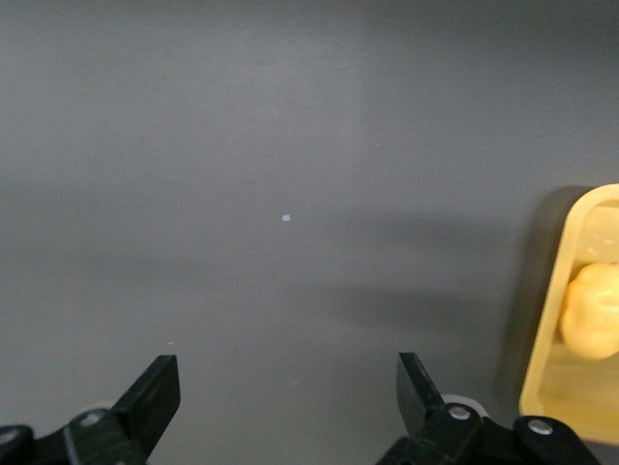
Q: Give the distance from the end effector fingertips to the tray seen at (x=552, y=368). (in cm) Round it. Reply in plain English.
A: The tray seen at (x=552, y=368) lies roughly 36 cm from the fingertips.
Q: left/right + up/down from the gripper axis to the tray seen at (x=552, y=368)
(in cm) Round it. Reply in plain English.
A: The alignment correction needed for the tray seen at (x=552, y=368) in gripper coordinates is 27 cm to the right and 10 cm down.
